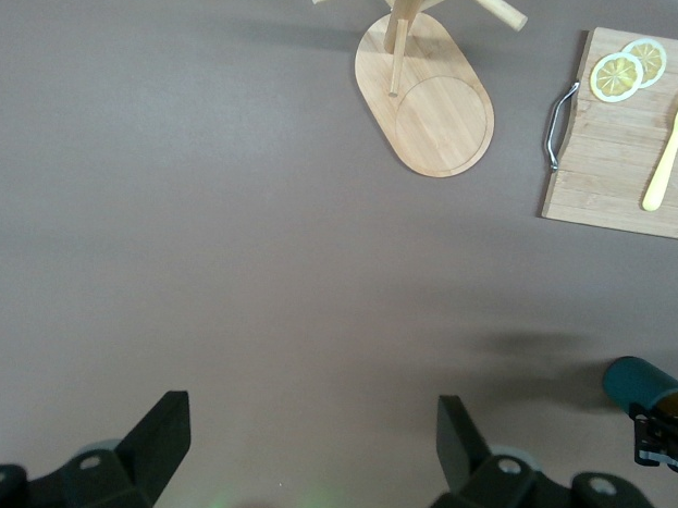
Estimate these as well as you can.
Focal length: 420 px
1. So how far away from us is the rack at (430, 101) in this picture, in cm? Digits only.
54.4
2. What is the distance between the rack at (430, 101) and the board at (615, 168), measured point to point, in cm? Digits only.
25.9
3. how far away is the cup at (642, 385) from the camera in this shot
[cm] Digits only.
55.5
